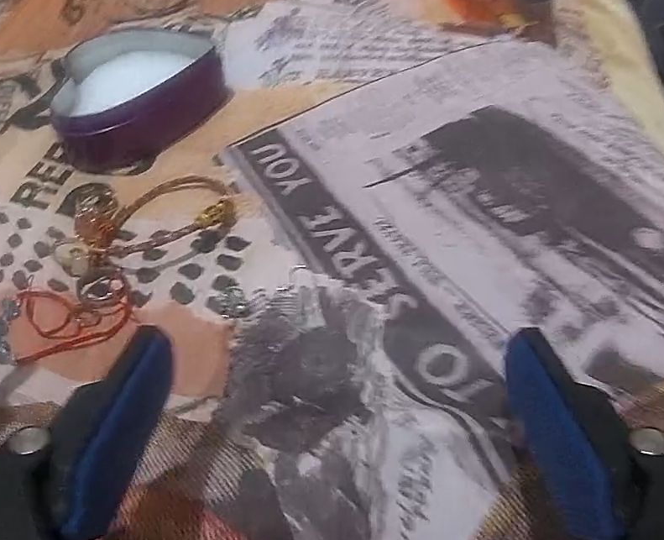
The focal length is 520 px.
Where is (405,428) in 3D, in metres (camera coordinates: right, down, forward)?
(0.019, 0.042, 0.133)

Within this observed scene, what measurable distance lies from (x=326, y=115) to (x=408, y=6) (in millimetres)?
316

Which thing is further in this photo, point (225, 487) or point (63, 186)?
point (63, 186)

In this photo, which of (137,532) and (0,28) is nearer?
(137,532)

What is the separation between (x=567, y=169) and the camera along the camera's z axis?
21.6 cm

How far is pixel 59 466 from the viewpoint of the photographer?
7.1 centimetres

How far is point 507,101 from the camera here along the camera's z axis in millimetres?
262

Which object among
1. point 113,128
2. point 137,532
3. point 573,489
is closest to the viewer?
point 573,489

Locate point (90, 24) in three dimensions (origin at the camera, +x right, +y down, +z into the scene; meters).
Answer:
(-0.279, -0.272, 0.498)

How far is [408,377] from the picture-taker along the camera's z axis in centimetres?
15.8

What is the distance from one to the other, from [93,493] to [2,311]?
0.470 ft

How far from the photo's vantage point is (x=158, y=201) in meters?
0.230

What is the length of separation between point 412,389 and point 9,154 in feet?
0.810

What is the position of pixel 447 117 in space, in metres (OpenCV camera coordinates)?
(0.060, -0.078, 0.257)

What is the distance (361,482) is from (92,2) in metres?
0.611

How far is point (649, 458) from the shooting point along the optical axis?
7.0 cm

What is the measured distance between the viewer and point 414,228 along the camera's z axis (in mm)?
204

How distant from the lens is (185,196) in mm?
230

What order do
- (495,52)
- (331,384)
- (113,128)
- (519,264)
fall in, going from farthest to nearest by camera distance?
(495,52) > (113,128) > (519,264) > (331,384)

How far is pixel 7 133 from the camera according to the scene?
26.4cm

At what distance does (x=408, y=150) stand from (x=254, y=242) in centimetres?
8.9

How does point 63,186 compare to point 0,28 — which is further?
point 0,28

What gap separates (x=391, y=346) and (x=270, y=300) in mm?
47
